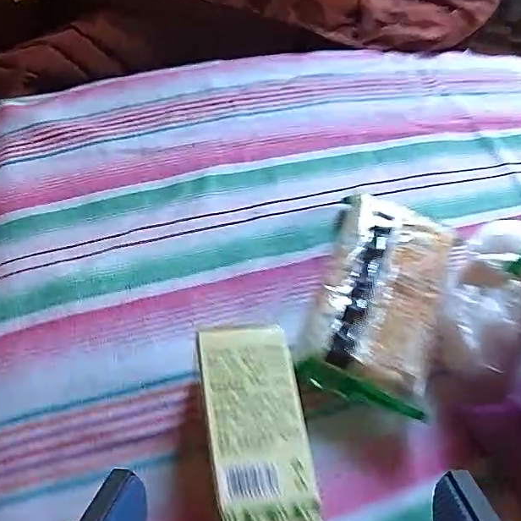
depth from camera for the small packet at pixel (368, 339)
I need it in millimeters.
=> roughly 193 millimeters
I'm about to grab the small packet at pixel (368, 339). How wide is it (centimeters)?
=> roughly 4.8 centimeters
